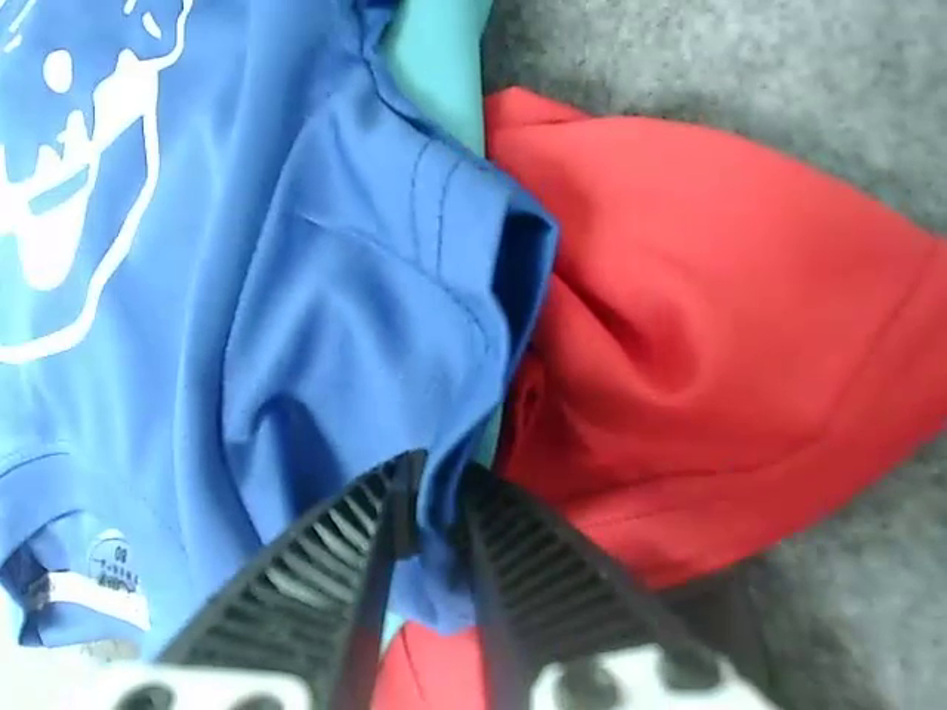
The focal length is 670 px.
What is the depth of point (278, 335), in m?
0.121
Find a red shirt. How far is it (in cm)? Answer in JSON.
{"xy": [696, 340], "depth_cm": 10.5}
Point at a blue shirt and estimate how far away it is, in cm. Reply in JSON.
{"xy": [298, 298], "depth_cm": 12.0}
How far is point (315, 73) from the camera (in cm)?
11.9
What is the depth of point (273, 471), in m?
0.122
